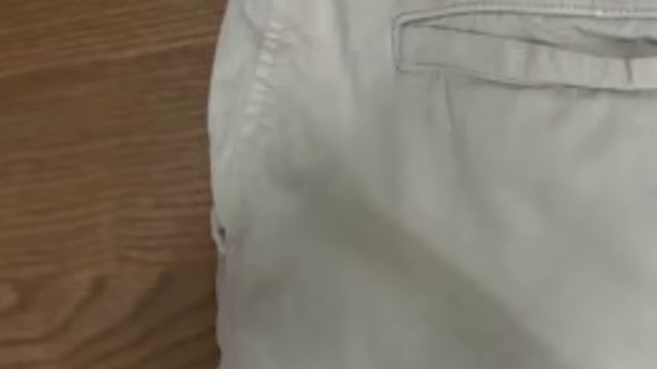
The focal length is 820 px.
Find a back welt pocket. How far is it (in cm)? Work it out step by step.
Location: (497, 41)
Endpoints: (604, 89), (606, 11)
Size in the image = √((606 - 604)² + (89 - 11)²) = 78 px
Real size ≈ 3.0 cm
Distance = focal length · real size / size in the image = 820 · 3.0 / 78 = 31.5 cm
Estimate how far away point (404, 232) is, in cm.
32.4
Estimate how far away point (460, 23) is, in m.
0.321
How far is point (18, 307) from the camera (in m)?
0.351
